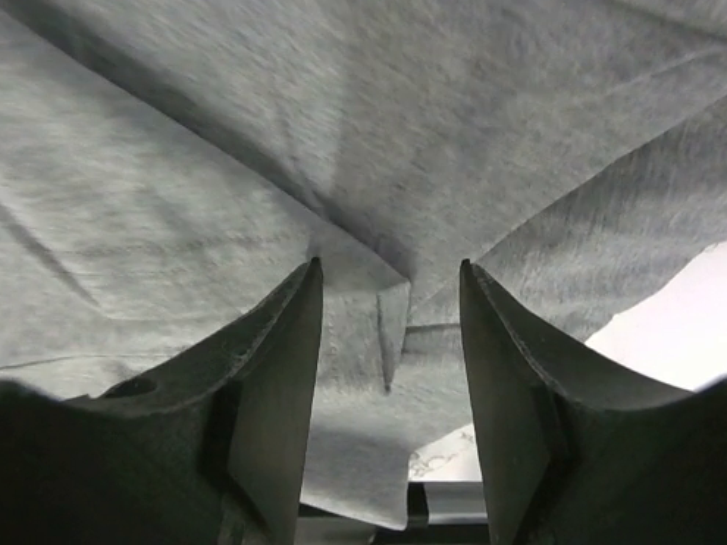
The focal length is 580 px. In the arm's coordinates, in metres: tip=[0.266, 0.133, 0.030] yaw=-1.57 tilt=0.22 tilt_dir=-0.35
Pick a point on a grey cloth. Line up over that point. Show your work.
Grey cloth: at (221, 62)
Where the gripper would land: (384, 230)
Offset right in the image: about -0.035 m
Offset up in the image: about 0.053 m
Image right, in the arm's axes = (cos(yaw), sin(yaw)) = (cos(-1.57), sin(-1.57)) = (0.001, -1.000)
Image up, in the arm's axes = (-sin(yaw), cos(yaw)) = (1.000, 0.001)
Move = offset right * image right + offset up * image up = -0.035 * (0.001, -1.000) + 0.053 * (1.000, 0.001) = (0.053, 0.035) m
Target = tip + move = (0.266, 0.133) + (0.053, 0.035) = (0.319, 0.168) m
Distance to move = sqrt(0.053^2 + 0.035^2) = 0.064 m
Lined up before moving (within 0.02 m)? 0.064 >= 0.02, so no
